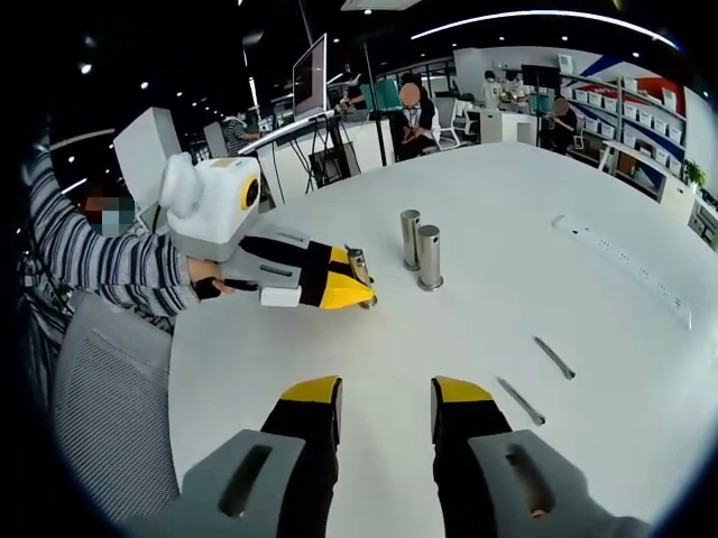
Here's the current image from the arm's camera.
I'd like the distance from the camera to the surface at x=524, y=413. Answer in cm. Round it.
12cm.
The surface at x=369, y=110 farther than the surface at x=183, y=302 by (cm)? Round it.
137cm.
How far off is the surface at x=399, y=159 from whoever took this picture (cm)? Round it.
212cm.
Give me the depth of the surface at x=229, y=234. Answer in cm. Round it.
14cm.
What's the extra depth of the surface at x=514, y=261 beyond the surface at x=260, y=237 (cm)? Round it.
5cm.
